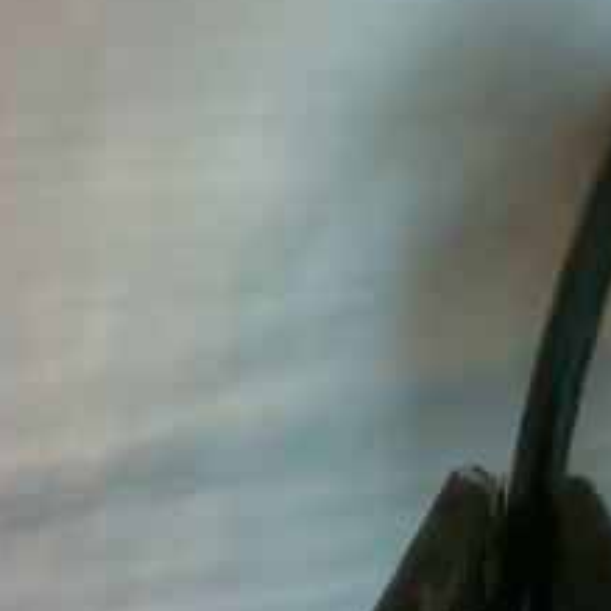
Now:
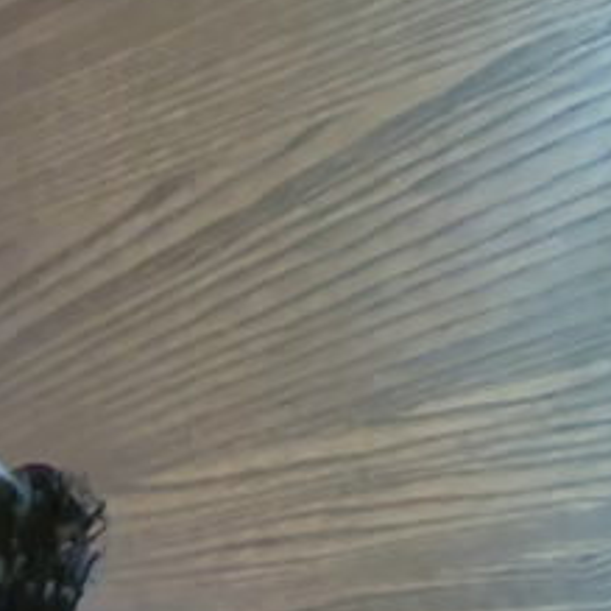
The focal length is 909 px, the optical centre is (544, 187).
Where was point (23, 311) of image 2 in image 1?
out of view
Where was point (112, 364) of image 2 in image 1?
out of view
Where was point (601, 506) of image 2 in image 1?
out of view
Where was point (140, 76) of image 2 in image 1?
out of view
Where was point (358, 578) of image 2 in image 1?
out of view
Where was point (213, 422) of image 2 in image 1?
out of view
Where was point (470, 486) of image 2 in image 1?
out of view
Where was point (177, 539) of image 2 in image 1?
out of view
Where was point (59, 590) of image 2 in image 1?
on the gripper
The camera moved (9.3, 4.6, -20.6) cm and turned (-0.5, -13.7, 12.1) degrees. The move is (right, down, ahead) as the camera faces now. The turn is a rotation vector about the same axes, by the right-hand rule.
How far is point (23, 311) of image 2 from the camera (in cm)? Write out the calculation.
Same point in image 1: out of view, so can't triangulate
Depth by eye ~ 40.3 cm
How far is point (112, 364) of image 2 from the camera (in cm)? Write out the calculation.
Same point in image 1: out of view, so can't triangulate
Depth by eye ~ 39.4 cm
